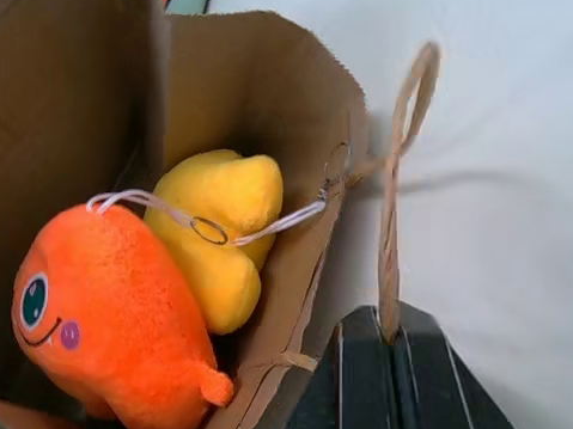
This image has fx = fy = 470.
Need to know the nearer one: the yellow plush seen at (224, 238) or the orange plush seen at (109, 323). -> The orange plush.
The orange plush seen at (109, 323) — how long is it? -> 8.8 cm.
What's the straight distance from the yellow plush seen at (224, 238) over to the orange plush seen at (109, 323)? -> 5.3 cm.
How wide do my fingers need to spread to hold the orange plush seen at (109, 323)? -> 5.7 cm.
